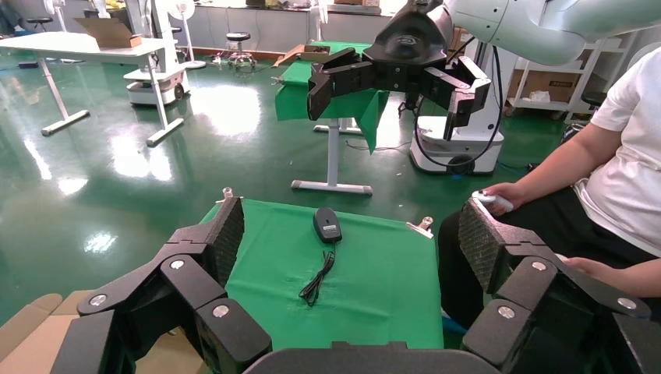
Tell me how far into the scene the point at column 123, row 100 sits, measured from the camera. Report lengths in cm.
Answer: 351.9 centimeters.
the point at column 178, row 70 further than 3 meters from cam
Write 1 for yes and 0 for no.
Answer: 1
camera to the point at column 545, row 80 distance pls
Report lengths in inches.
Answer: Approximately 127.8 inches.
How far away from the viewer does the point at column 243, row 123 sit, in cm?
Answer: Maybe 315.8 centimeters.
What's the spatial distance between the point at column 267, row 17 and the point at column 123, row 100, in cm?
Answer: Approximately 229.6 centimeters.
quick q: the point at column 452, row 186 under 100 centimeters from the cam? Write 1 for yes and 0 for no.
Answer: 0
